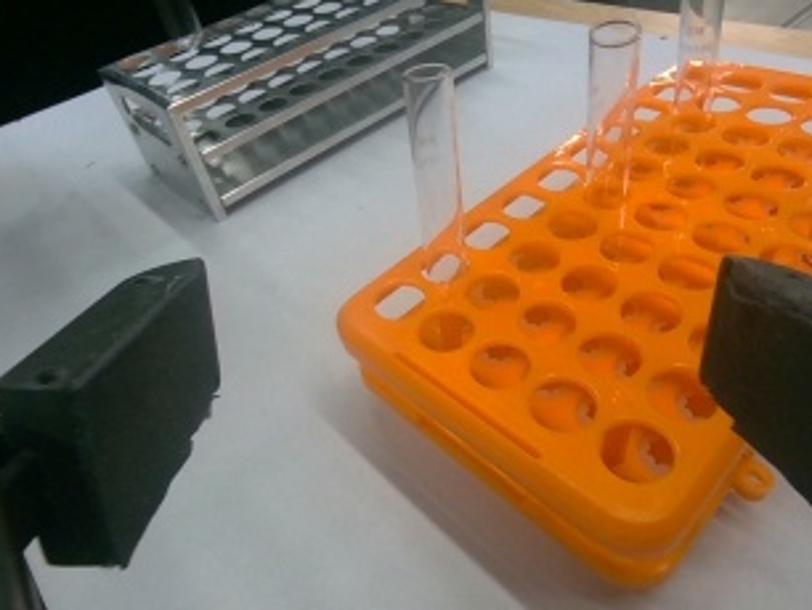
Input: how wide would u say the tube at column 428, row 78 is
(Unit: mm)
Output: 14 millimeters
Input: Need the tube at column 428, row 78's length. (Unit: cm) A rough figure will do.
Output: 7 centimeters
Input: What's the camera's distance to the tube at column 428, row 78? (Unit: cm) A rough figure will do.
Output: 17 centimeters
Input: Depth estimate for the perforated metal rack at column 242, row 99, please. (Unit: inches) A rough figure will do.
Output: 13 inches
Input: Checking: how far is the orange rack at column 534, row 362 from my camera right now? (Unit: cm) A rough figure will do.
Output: 17 centimeters
